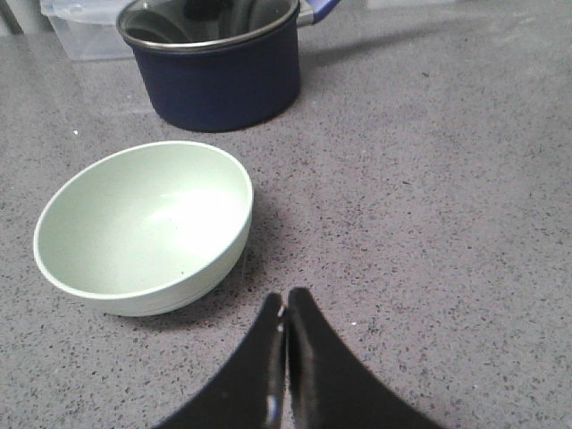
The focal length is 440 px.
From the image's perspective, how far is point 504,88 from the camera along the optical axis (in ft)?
1.426

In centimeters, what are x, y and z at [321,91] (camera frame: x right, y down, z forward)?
(4.0, -11.8, 46.2)

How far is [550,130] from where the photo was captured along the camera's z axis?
1.252 ft

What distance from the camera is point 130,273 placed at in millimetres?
310

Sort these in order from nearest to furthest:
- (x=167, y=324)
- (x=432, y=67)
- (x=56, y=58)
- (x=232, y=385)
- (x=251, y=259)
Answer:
1. (x=232, y=385)
2. (x=167, y=324)
3. (x=251, y=259)
4. (x=432, y=67)
5. (x=56, y=58)

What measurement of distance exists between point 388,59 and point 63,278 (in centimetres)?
40.0

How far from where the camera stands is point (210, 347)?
265 millimetres

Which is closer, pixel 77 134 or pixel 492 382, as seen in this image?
pixel 492 382

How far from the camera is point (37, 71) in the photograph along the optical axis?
1.820 ft

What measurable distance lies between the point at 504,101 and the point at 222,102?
0.866 ft

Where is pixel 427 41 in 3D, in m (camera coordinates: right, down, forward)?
(0.169, -0.191, 0.520)

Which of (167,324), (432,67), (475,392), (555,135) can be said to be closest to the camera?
(475,392)

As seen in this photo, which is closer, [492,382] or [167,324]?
[492,382]

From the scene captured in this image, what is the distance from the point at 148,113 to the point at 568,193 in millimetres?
385

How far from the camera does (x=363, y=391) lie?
6.9 cm

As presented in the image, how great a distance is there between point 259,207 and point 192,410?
0.933 ft

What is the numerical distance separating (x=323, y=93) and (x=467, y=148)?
6.20 inches

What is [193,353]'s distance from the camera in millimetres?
263

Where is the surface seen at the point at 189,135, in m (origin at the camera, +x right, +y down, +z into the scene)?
(-0.090, -0.067, 0.427)

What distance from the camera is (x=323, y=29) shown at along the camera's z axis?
57.0 centimetres

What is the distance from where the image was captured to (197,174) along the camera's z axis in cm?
33.5

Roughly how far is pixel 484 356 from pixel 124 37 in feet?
1.205

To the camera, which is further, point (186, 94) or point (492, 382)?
point (186, 94)
